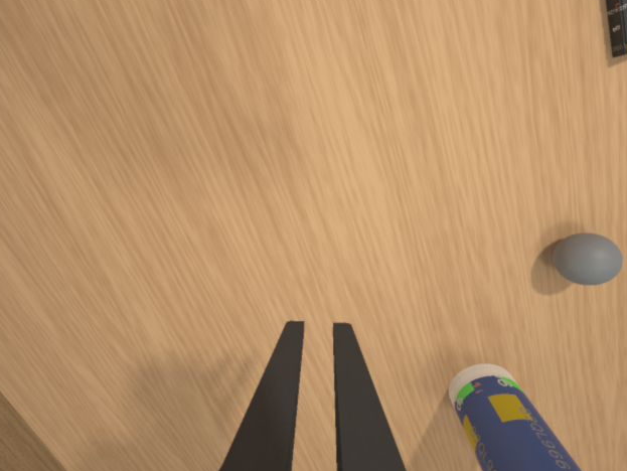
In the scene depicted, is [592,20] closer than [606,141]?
Yes

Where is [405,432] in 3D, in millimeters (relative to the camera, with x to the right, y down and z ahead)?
(97, 207, 326)

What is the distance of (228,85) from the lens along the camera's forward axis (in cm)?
22.5

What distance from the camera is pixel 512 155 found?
0.231 meters

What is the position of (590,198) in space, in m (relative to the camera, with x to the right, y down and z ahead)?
(0.214, -0.029, 0.238)

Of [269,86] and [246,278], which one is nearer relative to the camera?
[269,86]

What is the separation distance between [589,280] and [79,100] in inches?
15.78

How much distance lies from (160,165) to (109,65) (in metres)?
0.076

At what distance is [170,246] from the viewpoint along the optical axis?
270 millimetres

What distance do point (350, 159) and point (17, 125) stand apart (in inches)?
10.36

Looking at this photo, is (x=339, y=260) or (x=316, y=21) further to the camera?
(x=339, y=260)

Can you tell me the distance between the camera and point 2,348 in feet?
1.040

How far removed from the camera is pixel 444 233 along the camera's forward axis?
0.253 m

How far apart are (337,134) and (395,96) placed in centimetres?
4.8

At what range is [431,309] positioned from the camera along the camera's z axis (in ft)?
0.908

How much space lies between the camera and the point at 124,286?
0.285 meters

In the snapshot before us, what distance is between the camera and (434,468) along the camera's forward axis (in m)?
0.341
